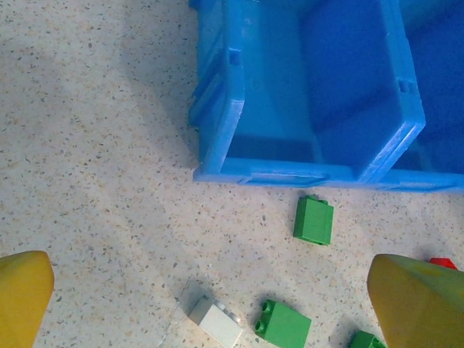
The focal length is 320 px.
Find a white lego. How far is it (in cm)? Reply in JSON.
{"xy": [210, 315], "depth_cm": 23.8}
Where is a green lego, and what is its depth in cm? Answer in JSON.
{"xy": [281, 325], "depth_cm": 26.8}
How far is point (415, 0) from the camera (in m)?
0.372
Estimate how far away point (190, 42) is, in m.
0.334
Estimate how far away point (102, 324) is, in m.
0.243
